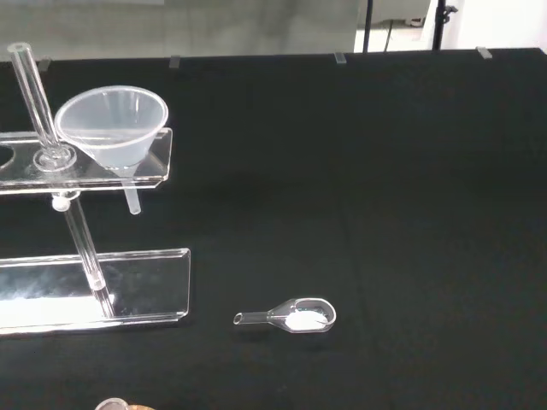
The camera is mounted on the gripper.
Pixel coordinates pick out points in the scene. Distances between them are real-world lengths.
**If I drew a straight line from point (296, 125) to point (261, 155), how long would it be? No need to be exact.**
10 cm

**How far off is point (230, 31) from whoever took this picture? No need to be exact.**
122 cm

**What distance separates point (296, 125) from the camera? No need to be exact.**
83 cm

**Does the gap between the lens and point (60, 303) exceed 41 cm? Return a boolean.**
True

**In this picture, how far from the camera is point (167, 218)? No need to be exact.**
67 cm

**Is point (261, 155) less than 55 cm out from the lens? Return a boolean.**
False

